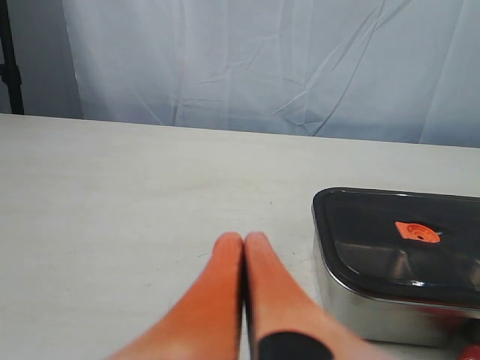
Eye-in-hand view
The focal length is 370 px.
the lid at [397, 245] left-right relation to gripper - right
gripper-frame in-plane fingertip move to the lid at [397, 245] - right: 13.5 centimetres, down: 10.8 centimetres
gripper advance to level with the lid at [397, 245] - 17.5 centimetres
